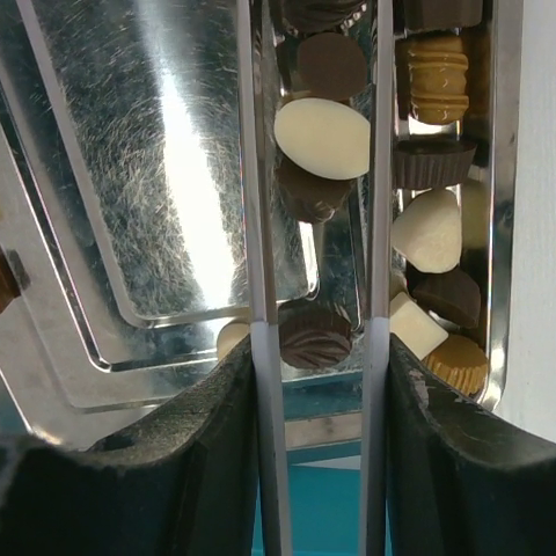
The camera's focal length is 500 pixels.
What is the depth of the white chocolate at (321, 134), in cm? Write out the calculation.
True size: about 2.7 cm
Edge pixels: (320, 175), (322, 99)
Size in the image = sqrt((322 - 320)^2 + (175 - 99)^2) = 76 px
Depth = focal length * true size / size in the image = 500 * 2.7 / 76 = 17.8 cm
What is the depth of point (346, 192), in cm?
19.5
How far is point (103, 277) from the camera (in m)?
0.218
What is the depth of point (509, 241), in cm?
21.4
